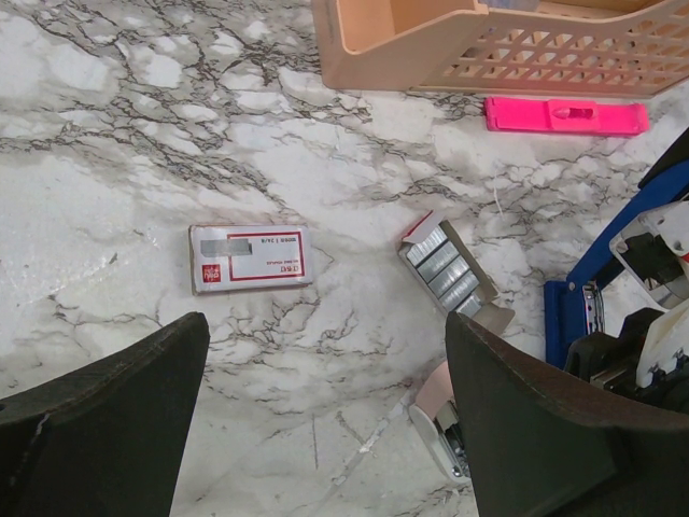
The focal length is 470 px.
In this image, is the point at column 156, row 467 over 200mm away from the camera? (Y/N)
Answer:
N
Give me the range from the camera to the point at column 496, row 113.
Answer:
35.4cm
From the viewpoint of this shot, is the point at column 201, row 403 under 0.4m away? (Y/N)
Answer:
Y
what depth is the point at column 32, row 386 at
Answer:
23.6cm
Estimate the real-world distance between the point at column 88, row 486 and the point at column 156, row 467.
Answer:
3.0cm
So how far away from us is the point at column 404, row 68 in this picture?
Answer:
30.5cm
